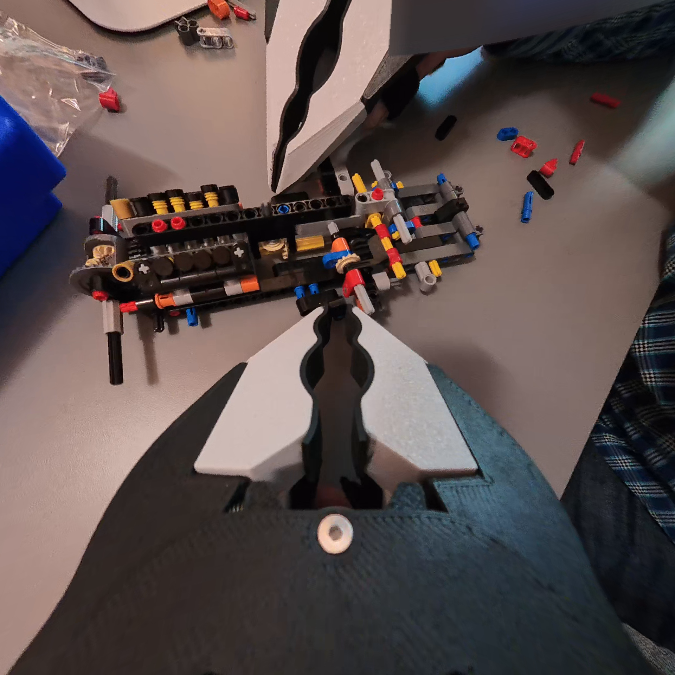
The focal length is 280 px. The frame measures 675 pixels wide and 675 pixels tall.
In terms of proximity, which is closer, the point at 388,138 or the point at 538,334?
the point at 538,334

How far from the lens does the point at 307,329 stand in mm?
112

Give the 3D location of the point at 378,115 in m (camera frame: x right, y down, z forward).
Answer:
(0.023, -0.125, 0.159)

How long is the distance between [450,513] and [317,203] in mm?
137

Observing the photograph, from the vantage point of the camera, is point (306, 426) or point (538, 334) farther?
point (538, 334)

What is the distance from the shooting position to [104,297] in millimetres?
125

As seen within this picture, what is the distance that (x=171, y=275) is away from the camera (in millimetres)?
127

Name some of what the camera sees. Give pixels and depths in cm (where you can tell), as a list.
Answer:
- plaid sleeve (650, 365): 18.3 cm
- small black connector (314, 299)

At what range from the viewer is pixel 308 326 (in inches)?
4.49

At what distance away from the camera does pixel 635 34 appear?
20.9cm

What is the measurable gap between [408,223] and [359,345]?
0.279 ft

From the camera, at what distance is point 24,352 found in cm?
13.7

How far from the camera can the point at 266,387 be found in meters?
0.085

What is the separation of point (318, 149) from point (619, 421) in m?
0.304

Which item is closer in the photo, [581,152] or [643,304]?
[643,304]

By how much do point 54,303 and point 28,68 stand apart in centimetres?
15.2

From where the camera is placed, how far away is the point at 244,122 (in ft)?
0.626

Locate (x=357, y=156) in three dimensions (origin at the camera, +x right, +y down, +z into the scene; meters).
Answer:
(0.014, -0.124, 0.194)
